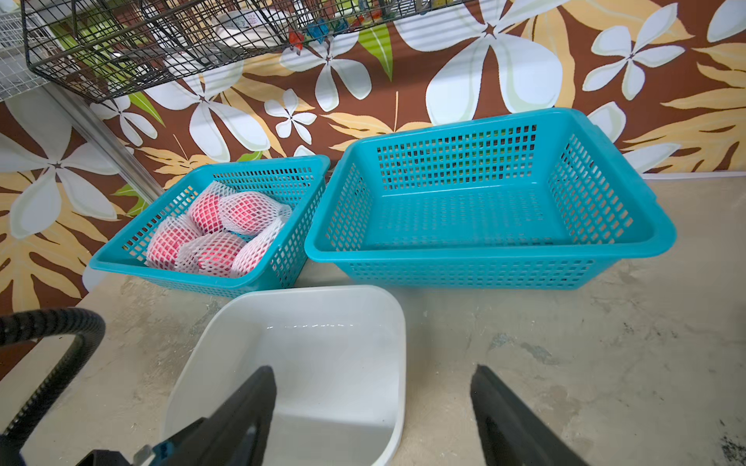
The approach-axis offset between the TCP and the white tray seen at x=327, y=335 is 187mm.
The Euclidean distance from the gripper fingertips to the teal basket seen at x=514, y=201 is 407mm.
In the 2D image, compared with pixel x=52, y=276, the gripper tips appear lower.
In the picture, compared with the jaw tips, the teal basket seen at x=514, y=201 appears higher.
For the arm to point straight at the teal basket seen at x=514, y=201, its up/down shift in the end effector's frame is 58mm down.
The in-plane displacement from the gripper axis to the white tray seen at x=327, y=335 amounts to 59mm to the left and 178mm down.
